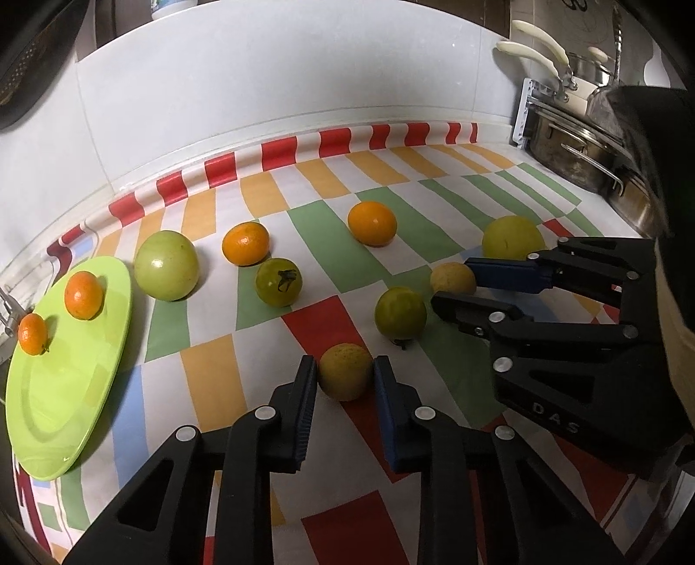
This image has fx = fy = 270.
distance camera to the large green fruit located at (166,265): 0.14 meters
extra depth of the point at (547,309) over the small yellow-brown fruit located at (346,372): 0.04 meters
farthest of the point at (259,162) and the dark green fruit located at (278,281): the point at (259,162)
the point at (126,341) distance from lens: 0.14 meters
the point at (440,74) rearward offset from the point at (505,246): 0.15 meters
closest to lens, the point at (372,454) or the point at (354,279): the point at (372,454)
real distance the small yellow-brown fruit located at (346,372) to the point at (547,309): 0.16 meters
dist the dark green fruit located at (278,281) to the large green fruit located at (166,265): 0.08 meters
